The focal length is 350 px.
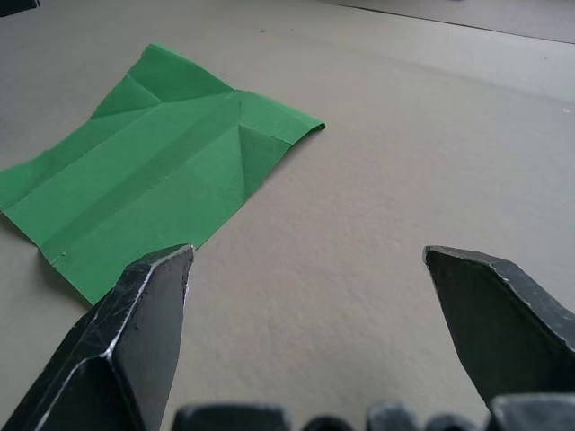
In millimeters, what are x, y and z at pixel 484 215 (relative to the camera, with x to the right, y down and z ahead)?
(79, 1, 139)

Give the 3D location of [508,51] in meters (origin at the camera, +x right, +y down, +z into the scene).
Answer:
(0.130, -0.095, 0.204)

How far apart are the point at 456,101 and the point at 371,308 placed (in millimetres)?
125

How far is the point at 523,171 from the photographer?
15.0cm

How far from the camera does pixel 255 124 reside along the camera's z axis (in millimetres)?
199

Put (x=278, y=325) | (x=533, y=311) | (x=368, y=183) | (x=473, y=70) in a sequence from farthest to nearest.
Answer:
(x=473, y=70) > (x=368, y=183) > (x=278, y=325) > (x=533, y=311)

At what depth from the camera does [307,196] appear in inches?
6.40

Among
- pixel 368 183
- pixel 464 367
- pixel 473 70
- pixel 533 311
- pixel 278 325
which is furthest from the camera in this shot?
pixel 473 70

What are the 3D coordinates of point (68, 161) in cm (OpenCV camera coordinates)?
(-13.3, -3.1, 21.0)

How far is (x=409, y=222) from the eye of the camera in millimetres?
143

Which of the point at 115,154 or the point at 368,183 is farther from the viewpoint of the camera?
the point at 115,154

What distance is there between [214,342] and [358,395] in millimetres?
53

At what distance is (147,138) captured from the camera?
0.212 m

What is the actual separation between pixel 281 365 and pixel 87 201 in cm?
13.7

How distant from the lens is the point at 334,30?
25.4cm

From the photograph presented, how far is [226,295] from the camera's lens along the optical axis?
140 millimetres

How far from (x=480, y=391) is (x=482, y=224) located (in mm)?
76

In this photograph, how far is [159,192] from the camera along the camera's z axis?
0.180 metres

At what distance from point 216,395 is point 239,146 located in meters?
0.122

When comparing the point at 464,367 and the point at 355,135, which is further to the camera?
the point at 355,135

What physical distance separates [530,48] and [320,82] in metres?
0.123

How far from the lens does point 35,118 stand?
0.250m

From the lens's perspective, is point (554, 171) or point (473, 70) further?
point (473, 70)
